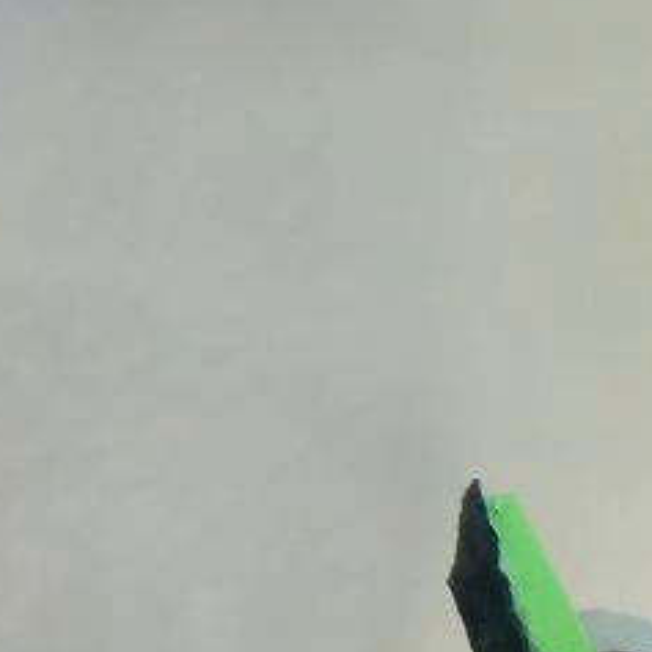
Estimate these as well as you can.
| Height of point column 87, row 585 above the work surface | 0.0 inches |
